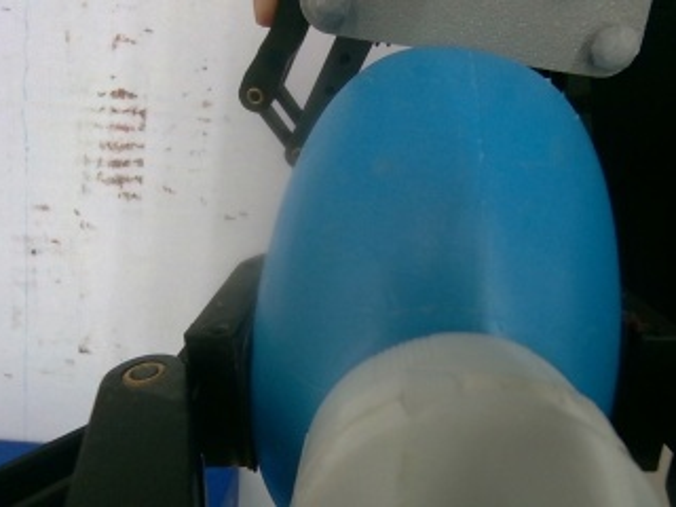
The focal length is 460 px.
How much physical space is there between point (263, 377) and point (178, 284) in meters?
0.301

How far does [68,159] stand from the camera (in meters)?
0.343

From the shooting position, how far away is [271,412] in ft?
0.250

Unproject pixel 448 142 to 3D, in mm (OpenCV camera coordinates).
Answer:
(18, -18, 74)

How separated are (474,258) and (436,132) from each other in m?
0.023

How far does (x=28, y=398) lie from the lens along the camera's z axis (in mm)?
371

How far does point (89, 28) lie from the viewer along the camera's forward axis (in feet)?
1.081

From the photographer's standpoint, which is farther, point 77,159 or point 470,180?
point 77,159

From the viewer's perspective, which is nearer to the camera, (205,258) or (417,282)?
(417,282)

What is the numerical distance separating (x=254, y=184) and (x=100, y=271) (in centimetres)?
13.3

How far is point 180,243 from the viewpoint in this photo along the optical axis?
0.354 metres

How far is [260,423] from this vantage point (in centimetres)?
7.8

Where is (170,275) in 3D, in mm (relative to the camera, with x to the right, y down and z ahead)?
(-127, 17, 357)

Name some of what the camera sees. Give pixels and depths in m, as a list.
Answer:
- bottle (448, 231): 0.069 m
- white cap (470, 421): 0.052 m

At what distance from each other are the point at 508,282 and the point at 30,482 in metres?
0.075

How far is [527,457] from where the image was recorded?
0.050 m

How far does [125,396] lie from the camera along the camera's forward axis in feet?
0.227
